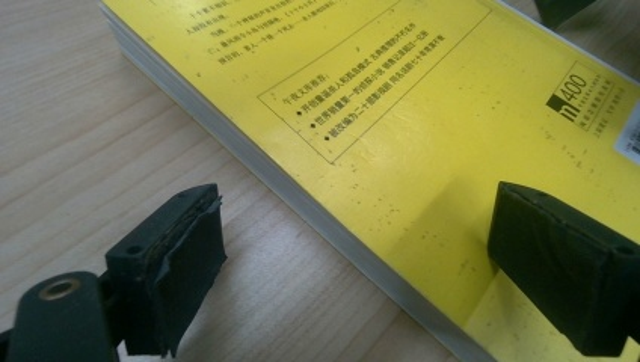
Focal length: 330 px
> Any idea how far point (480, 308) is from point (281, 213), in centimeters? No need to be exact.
7 centimeters
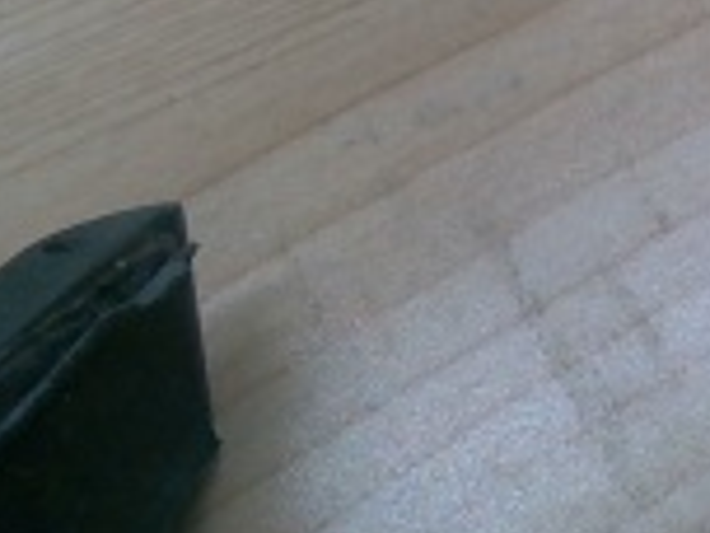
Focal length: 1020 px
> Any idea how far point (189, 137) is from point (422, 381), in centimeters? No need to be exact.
4 centimeters
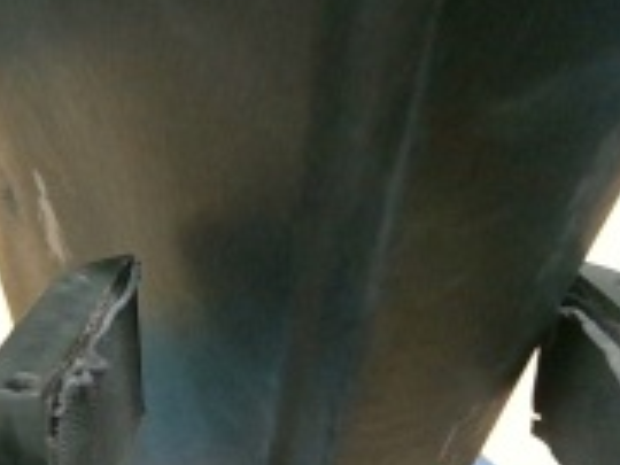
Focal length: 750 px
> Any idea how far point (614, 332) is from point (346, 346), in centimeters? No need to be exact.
3 centimeters
